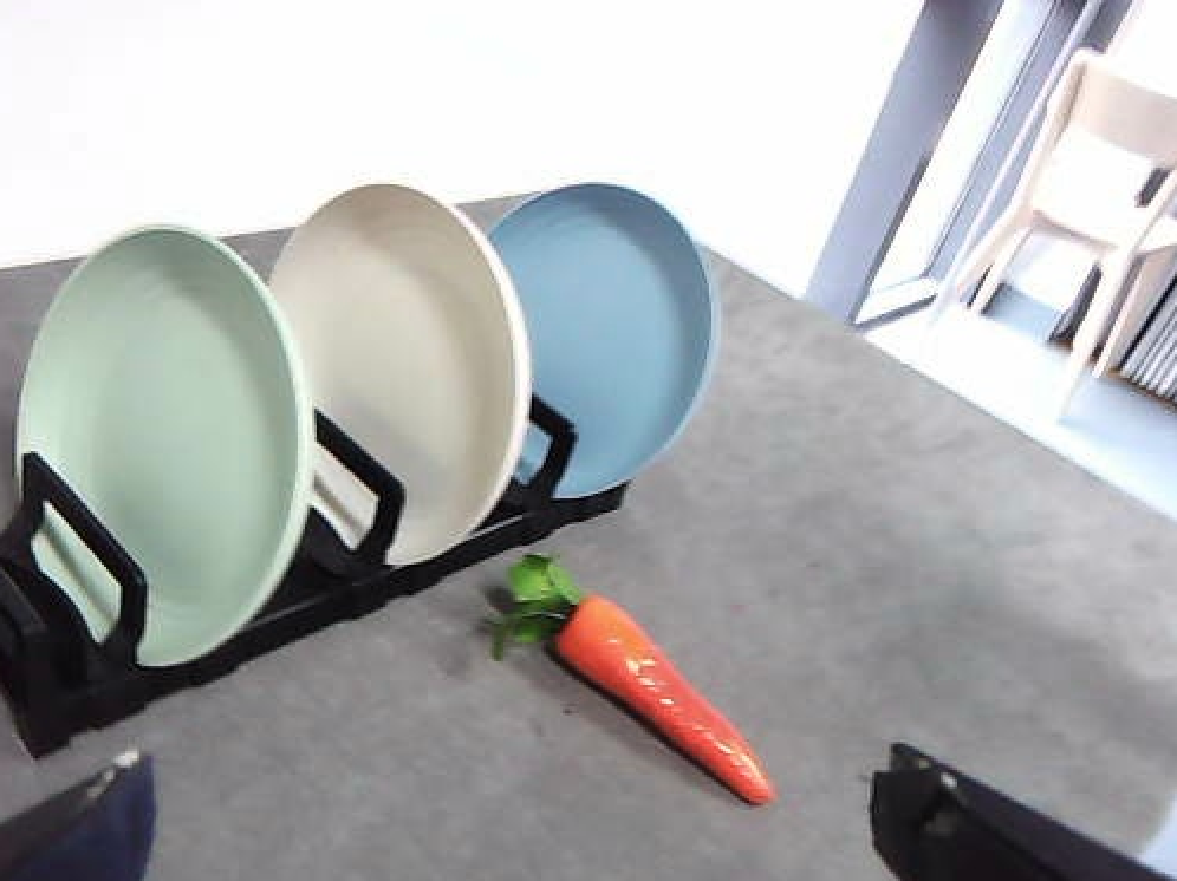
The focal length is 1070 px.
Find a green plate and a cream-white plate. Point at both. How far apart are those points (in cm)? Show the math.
Green plate: at (176, 435), depth ≈ 53.2 cm
Cream-white plate: at (412, 364), depth ≈ 58.8 cm
Gap across the image ≈ 12.0 cm
Depth gap = 58.8 − 53.2 = 5.6 cm
Distance = √(gap across the image² + depth gap²) = √(12.0² + 5.6²) = 13.2 cm
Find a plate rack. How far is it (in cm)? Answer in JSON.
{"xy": [10, 624], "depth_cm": 44.3}
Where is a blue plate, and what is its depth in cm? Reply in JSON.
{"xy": [610, 320], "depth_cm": 68.7}
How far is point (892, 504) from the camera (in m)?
0.812
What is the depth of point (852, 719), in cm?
62.2
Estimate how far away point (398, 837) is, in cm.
48.7
